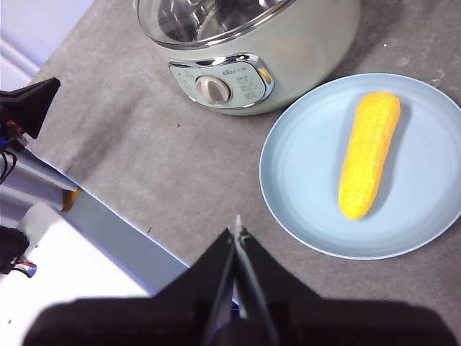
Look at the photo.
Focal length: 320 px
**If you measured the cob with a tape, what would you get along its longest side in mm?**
Around 130 mm long.

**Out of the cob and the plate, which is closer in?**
It's the cob.

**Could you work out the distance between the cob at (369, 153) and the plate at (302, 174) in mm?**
Estimated: 79 mm.

